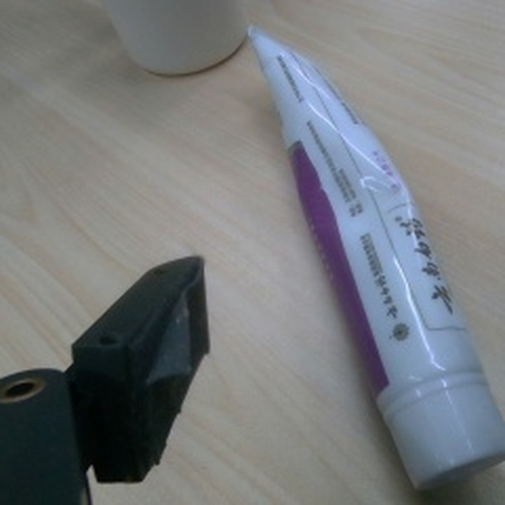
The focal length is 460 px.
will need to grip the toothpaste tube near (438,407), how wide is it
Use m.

0.033 m

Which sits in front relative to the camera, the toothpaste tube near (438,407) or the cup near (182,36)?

The toothpaste tube

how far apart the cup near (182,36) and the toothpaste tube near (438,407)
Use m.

0.210 m

